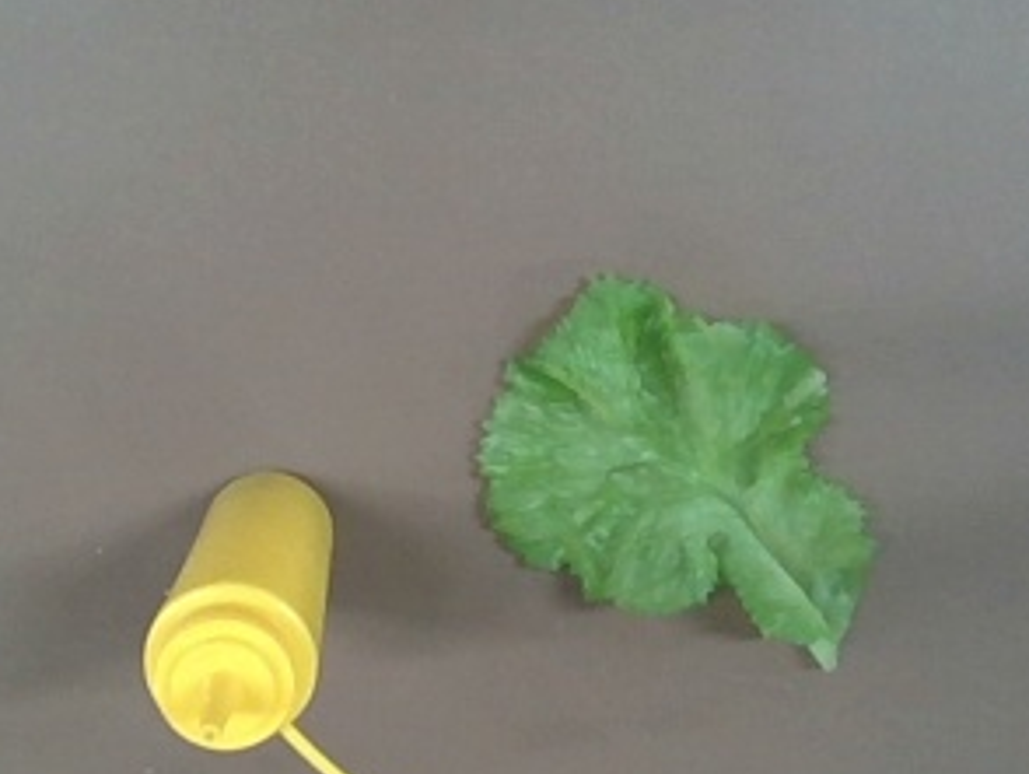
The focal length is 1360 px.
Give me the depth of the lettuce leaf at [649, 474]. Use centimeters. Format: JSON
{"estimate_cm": 49.2}
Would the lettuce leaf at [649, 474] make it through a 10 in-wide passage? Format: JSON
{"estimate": true}
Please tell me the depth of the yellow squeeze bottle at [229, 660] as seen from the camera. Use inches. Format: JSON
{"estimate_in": 14.0}
